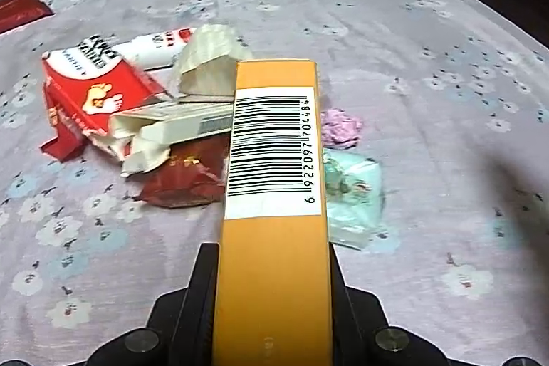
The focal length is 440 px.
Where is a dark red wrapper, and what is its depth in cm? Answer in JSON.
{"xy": [14, 11], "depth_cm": 48.0}
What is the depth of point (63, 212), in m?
0.237
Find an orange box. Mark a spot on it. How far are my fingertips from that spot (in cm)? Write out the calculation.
Where the fingertips would meet: at (266, 256), depth: about 13.1 cm
Orange box: at (271, 352), depth: about 7.9 cm
Ahead = object depth - fingertip depth = 7.9 - 13.1 = -5.2 cm
Right of the fingertips: about 0.1 cm
Down from the fingertips: about 0.6 cm
Total distance = sqrt(ahead^2 + right^2 + down^2) = sqrt((-5.2)^2 + 0.1^2 + 0.6^2) = 5.2 cm
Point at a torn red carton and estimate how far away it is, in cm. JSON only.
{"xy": [90, 82], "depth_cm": 26.1}
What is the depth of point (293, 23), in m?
0.450
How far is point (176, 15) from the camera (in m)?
0.471
